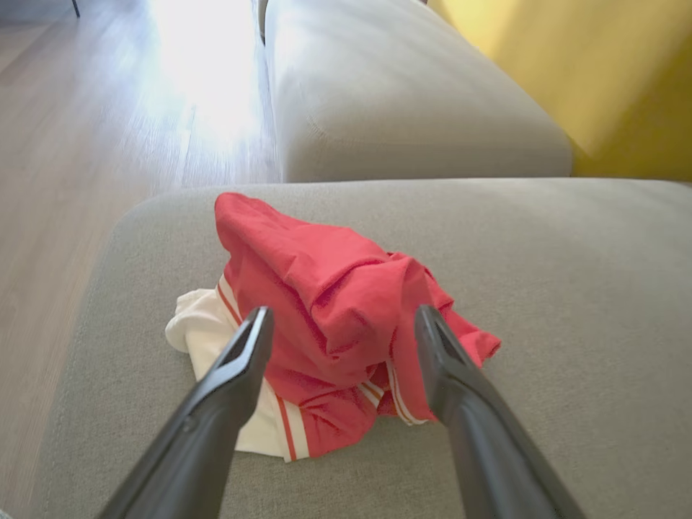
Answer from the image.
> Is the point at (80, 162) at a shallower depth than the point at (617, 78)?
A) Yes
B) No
B) No
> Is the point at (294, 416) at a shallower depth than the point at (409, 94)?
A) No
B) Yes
B) Yes
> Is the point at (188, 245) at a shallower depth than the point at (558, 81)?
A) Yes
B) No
A) Yes
